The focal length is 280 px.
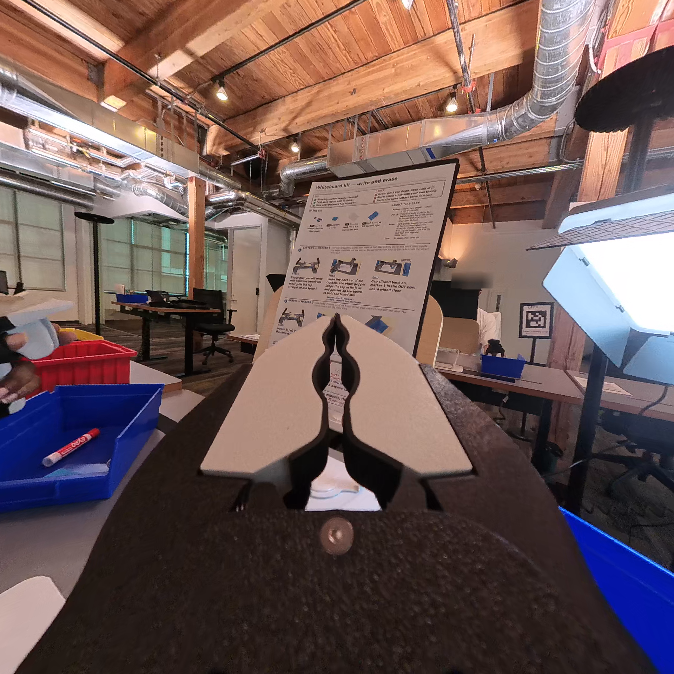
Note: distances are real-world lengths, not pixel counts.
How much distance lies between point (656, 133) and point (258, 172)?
519.1 centimetres

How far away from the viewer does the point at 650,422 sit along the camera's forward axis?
120.0 centimetres

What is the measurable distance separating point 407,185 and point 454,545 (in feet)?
1.76

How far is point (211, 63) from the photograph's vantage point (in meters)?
2.99

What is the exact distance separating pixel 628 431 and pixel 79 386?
195.6cm

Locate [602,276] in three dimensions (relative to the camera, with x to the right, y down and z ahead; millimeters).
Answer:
(371, -84, 396)

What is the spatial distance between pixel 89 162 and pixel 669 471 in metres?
7.32

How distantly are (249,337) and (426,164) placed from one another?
217.9cm

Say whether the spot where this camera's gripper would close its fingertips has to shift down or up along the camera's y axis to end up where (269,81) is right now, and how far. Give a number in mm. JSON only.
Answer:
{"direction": "up", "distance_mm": 2878}

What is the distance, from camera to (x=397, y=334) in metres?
0.42

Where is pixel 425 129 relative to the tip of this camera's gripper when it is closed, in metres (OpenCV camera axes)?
(0.870, -2.038, 2.643)

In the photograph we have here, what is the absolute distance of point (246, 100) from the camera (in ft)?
11.62

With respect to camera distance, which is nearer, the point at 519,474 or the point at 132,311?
the point at 519,474

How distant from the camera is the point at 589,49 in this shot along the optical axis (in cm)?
204.7

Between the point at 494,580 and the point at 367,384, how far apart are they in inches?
2.03

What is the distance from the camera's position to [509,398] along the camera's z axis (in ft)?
4.68

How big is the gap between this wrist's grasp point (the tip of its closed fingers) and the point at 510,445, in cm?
9.3

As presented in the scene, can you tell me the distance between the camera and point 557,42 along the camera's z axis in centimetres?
163.0

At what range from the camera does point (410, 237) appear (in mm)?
455

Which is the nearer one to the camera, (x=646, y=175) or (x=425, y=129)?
(x=425, y=129)

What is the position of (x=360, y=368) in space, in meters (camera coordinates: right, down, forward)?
(0.008, 0.011, 0.094)

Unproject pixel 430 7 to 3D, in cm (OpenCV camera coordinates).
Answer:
(75.4, -264.6, 227.1)

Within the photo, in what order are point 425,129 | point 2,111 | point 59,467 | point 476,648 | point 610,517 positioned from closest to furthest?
point 476,648 < point 59,467 < point 610,517 < point 425,129 < point 2,111

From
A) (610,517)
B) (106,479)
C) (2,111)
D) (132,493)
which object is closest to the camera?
(132,493)

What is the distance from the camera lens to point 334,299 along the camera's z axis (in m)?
0.50

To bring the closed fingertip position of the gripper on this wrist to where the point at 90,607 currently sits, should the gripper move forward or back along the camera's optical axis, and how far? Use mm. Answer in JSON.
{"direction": "back", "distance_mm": 100}
